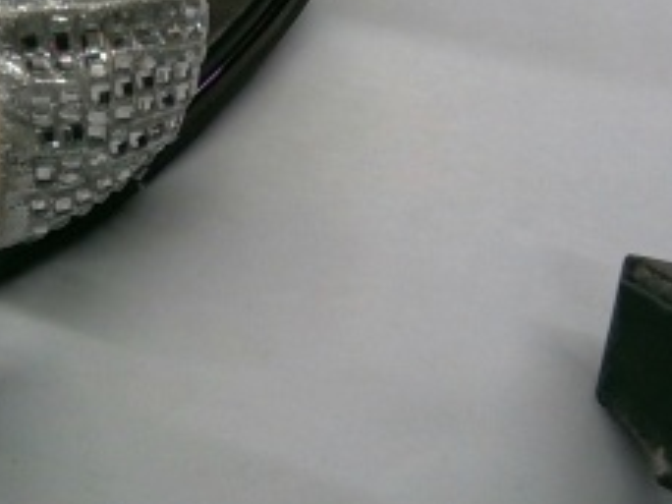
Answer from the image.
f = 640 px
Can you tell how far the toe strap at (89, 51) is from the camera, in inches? Roughly 2.9 inches.
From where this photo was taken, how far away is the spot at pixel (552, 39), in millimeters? Approximately 147 millimeters.
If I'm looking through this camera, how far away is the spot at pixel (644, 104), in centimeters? The spot at pixel (644, 104) sits about 14.1 centimeters away.
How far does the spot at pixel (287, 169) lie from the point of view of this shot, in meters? The camera is 0.121 meters from the spot at pixel (287, 169).
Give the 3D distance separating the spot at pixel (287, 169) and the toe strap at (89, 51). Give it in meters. My estimate is 0.052 meters.
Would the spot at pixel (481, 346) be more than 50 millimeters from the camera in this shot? yes
